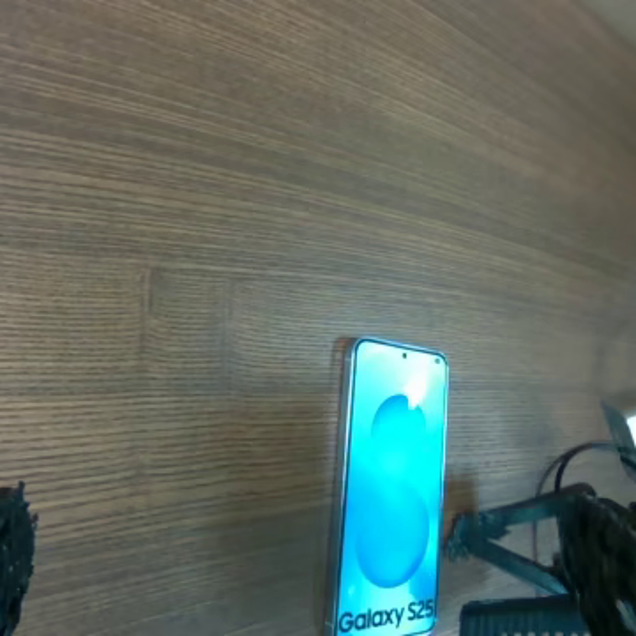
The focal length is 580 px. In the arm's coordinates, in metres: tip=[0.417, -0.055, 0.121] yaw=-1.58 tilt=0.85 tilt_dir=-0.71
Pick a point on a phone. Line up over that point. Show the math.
Phone: pixel (398, 373)
Going straight down, the gripper lands at: (78, 460)
Error right in the image ≈ 0.154 m
Error up in the image ≈ 0.036 m
Image right, in the arm's axes = (cos(yaw), sin(yaw)) = (cos(-1.58), sin(-1.58)) = (-0.009, -1.000)
Image up, in the arm's axes = (-sin(yaw), cos(yaw)) = (1.000, -0.009)
Move = error right × image right + error up × image up = 0.154 × (-0.009, -1.000) + 0.036 × (1.000, -0.009) = (0.035, -0.154) m
Target = tip + move = (0.417, -0.055) + (0.035, -0.154) = (0.452, -0.209) m
Length of the move = √(0.035² + (-0.154)²) = 0.158 m
Lined up to begin with (within 0.02 m)? 0.158 ≥ 0.02, so no
